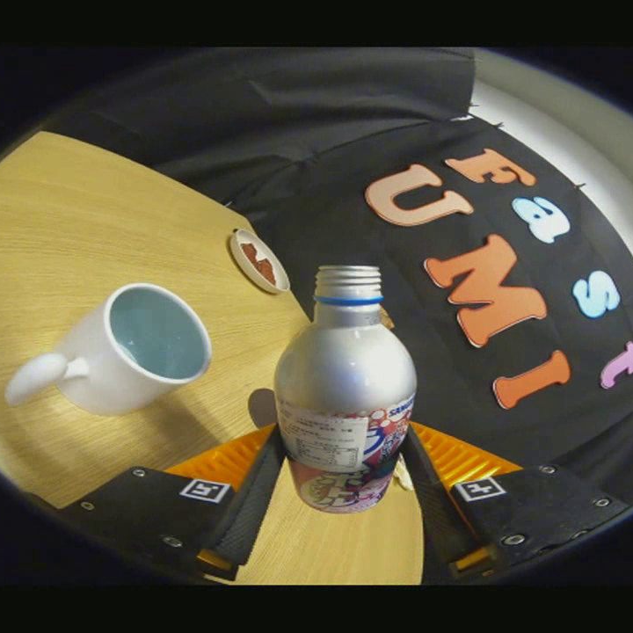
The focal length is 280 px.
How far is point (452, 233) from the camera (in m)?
0.694
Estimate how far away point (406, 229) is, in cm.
72.5
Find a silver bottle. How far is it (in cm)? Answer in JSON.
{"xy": [345, 387], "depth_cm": 10.6}
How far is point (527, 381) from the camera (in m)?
0.592
